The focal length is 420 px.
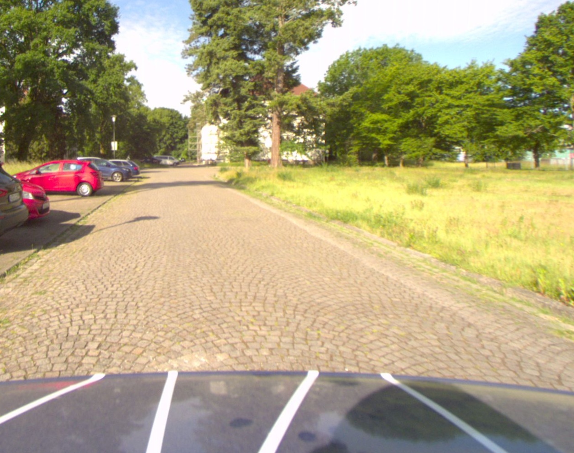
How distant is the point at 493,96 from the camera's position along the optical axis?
3619 centimetres

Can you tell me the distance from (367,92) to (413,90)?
807 cm

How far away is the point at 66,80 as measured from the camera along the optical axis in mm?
36996

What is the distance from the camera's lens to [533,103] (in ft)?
109

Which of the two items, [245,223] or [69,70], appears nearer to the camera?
[245,223]

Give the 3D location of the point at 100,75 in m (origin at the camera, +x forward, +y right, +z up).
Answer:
(45.42, -22.83, 18.34)

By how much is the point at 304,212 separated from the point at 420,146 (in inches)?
1430

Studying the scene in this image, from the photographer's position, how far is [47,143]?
5481cm

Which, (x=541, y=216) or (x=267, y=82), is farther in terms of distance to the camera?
(x=267, y=82)

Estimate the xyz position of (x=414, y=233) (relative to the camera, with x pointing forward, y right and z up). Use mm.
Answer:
(8843, 2206, -75)

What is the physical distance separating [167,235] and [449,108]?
3861cm

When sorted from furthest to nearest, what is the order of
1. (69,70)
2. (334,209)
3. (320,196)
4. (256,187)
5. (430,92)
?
(430,92) → (69,70) → (256,187) → (320,196) → (334,209)

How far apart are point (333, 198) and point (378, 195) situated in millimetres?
2334

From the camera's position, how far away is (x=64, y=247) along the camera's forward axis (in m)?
7.41

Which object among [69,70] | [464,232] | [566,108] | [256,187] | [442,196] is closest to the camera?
[464,232]

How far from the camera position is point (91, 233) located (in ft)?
28.4

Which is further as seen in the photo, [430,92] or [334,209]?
[430,92]

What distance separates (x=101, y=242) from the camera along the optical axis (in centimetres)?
764

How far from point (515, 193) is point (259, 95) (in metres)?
28.7

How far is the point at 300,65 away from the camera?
40.0 m

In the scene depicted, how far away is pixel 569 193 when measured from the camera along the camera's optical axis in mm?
19541

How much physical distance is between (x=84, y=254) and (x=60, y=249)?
90 cm

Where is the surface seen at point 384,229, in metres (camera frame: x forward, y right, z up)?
(9.34, 1.79, 0.00)
